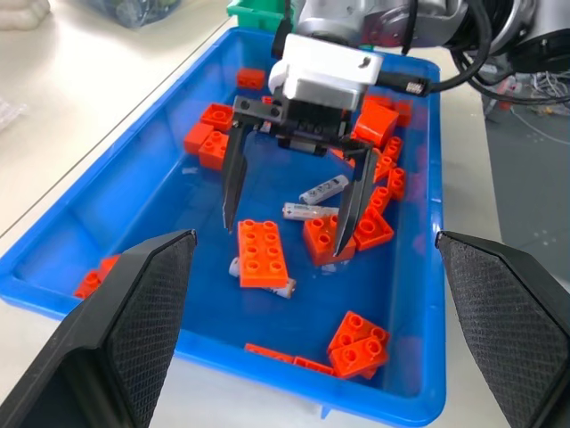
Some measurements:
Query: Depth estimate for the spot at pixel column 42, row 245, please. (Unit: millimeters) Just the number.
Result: 197
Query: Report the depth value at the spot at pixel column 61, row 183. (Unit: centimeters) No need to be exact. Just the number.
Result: 31
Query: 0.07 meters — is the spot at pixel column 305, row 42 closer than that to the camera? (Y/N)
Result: N.
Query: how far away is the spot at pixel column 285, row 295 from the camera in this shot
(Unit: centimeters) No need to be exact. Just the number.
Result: 24
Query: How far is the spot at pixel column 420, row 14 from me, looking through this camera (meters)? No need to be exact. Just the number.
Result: 0.24
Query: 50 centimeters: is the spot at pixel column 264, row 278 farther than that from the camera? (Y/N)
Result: N.
